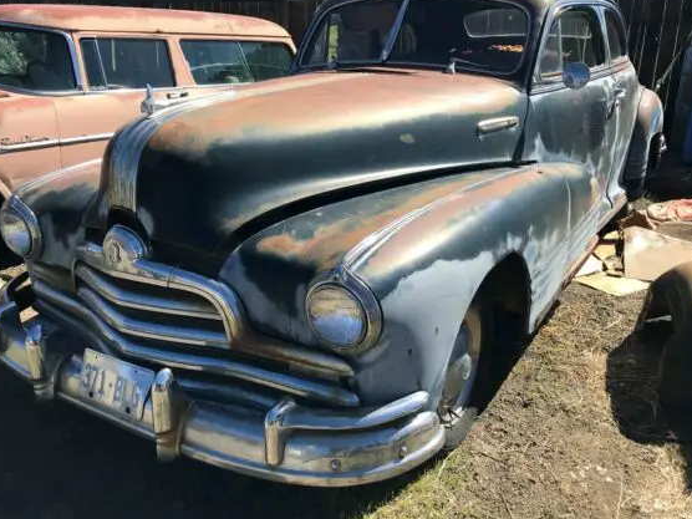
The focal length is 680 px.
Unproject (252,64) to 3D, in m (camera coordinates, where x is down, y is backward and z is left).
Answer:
(-1.83, -6.32, 0.88)

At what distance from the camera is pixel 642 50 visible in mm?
7573

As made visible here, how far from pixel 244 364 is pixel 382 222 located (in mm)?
654

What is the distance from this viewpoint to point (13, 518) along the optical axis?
2.46m

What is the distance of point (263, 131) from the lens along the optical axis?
2.46 m

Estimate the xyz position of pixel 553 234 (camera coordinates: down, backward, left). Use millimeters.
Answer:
(-107, -2908, -889)

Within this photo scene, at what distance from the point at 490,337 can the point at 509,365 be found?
0.64 m

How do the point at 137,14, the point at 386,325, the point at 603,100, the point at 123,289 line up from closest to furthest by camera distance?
the point at 386,325 < the point at 123,289 < the point at 603,100 < the point at 137,14

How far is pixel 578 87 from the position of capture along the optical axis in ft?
11.3

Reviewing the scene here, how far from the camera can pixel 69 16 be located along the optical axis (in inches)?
198

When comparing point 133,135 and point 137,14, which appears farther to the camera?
point 137,14

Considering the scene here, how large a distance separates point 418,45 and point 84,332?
2.18 meters

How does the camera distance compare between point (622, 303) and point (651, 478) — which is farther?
point (622, 303)

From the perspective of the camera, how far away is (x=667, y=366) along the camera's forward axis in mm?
2916

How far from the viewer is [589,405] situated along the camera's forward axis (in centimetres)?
312

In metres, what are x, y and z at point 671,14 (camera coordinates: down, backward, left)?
(-2.66, -7.33, -3.53)

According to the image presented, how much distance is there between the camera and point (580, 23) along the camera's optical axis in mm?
4046

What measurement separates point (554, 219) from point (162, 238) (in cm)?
164

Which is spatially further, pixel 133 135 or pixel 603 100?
pixel 603 100

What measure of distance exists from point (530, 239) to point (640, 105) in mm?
3134

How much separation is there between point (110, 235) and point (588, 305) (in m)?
2.90

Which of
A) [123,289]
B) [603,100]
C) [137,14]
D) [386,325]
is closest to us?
[386,325]

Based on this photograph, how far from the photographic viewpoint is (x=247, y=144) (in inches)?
94.4
